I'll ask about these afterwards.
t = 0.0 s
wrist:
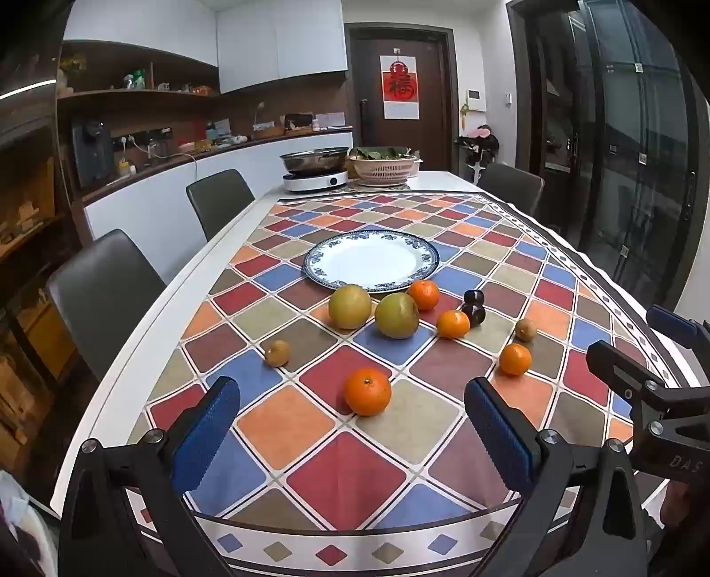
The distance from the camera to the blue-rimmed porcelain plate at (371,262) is 0.440 metres.
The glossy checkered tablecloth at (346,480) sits 0.173 metres from the camera.
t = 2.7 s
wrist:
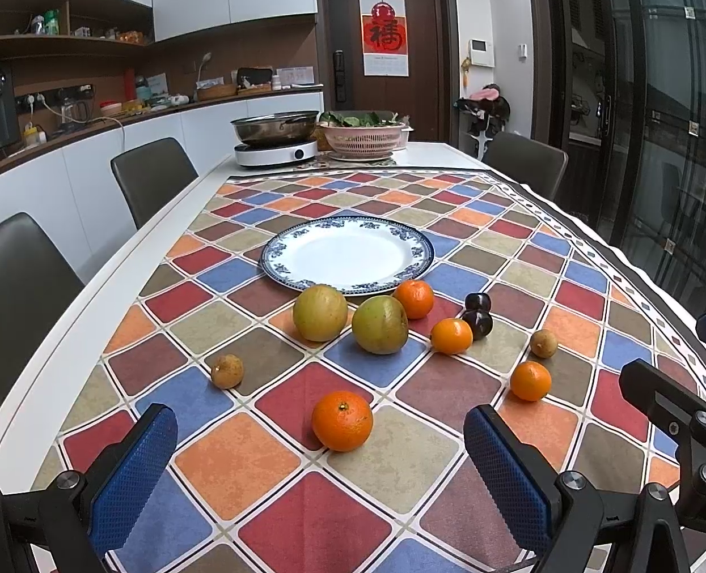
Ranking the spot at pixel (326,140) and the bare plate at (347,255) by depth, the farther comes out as the spot at pixel (326,140).
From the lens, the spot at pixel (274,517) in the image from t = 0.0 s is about 0.147 metres away.
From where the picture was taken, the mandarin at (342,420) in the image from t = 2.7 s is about 0.203 metres away.
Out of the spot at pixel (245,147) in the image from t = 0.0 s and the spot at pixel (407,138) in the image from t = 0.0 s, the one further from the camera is the spot at pixel (407,138) in the image from t = 0.0 s.
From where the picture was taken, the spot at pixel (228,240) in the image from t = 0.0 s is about 0.603 metres away.
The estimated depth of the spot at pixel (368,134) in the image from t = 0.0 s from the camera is 2.164 metres.
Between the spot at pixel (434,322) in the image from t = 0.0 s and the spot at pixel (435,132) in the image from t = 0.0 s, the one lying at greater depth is the spot at pixel (435,132) in the image from t = 0.0 s.
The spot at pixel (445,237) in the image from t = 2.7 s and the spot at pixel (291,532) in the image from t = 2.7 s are 0.439 metres apart.
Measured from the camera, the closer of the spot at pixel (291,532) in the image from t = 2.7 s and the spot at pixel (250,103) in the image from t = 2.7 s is the spot at pixel (291,532) in the image from t = 2.7 s.
